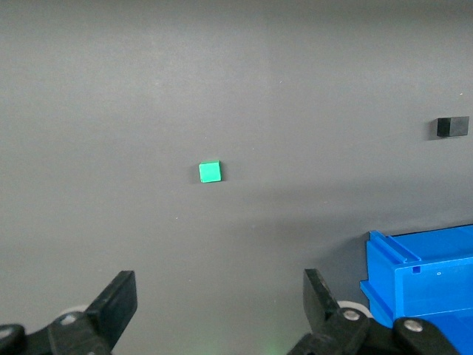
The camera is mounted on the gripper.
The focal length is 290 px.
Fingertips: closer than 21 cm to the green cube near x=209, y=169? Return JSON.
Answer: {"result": false}
